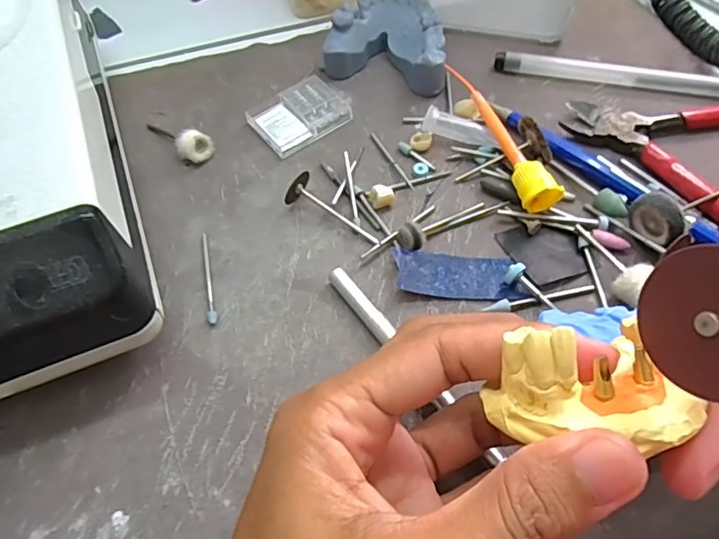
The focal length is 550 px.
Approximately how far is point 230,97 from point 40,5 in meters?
0.093

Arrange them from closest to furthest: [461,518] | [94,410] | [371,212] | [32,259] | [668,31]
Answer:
[461,518], [32,259], [94,410], [371,212], [668,31]

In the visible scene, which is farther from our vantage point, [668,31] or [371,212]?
[668,31]

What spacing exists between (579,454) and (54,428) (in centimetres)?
18.4

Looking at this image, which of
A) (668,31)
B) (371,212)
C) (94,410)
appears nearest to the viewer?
(94,410)

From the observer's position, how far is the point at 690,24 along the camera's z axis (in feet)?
0.971

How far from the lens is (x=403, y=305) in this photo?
8.89 inches

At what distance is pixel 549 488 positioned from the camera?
0.385ft

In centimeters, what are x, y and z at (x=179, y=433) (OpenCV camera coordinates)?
(-6.6, 6.1, 20.2)

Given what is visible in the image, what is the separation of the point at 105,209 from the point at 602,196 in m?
0.201

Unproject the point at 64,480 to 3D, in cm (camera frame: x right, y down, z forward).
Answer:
(-10.4, 7.5, 19.3)

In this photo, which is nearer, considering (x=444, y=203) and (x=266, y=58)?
(x=444, y=203)

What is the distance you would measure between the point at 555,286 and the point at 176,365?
0.513 feet

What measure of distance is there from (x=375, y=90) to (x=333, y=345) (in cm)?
14.7

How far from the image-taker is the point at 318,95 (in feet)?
0.930

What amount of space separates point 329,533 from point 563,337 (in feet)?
0.229

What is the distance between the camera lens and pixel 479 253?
0.237 metres

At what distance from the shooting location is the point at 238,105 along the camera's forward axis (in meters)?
0.291

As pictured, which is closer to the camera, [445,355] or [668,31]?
[445,355]

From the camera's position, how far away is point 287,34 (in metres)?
0.320

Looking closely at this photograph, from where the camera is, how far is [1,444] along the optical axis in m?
0.200

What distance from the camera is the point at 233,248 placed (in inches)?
9.56

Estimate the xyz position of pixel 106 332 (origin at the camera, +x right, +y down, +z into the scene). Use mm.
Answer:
(-85, 21, 185)
